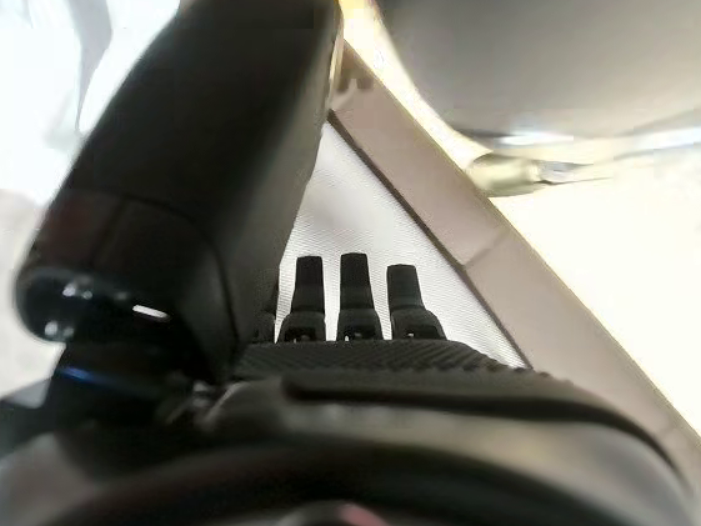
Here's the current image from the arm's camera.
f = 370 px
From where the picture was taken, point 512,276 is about 17.4in away.
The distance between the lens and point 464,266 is 17.1in.
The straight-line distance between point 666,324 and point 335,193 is 18.1in.
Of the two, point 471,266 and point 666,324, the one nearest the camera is point 471,266.
